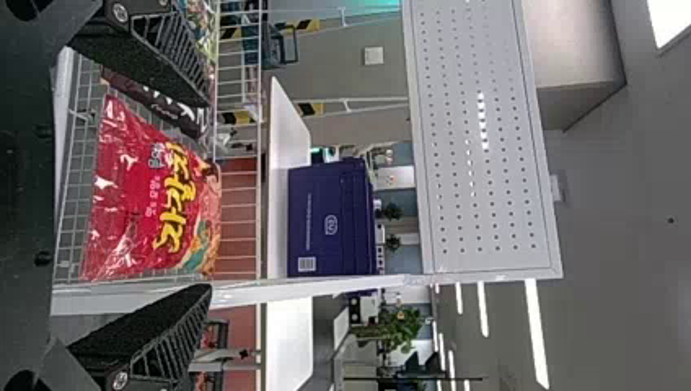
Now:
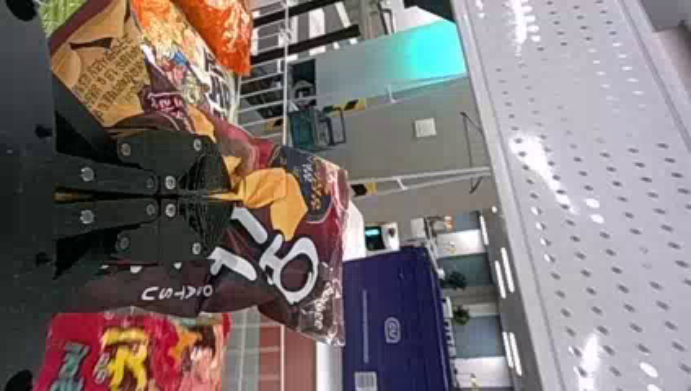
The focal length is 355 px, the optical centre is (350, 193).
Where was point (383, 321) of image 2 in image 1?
[324, 218]
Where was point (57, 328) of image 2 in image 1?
[146, 131]
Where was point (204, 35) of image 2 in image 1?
out of view
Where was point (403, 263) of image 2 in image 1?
[343, 171]
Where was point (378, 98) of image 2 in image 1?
[331, 21]
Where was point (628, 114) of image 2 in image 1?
[495, 48]
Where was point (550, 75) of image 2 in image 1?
[454, 14]
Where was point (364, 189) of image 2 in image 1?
[312, 110]
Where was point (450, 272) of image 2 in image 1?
[387, 204]
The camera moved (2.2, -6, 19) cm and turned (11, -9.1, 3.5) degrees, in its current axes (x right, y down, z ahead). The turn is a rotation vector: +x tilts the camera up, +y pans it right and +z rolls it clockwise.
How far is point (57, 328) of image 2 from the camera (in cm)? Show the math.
In image 1: (146, 131)
Lens distortion: small
With the camera's turn undone = (146, 131) rotated by (-11, 9.1, -3.5) degrees = (216, 212)
Parallax in x = 216 - 57 = 159 px
Pixels from centre = 216 - 350 = -134 px
Depth = (focal length × move right - pixels from centre × move ahead) / parallax = (355 × 2.2 - (-134) × 19) / 159 = (781 - (-2546)) / 159 = 3327 / 159 = 20.9 cm
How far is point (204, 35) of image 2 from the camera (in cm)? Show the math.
In image 1: out of view, so can't triangulate
Depth ≈ 44.8 cm
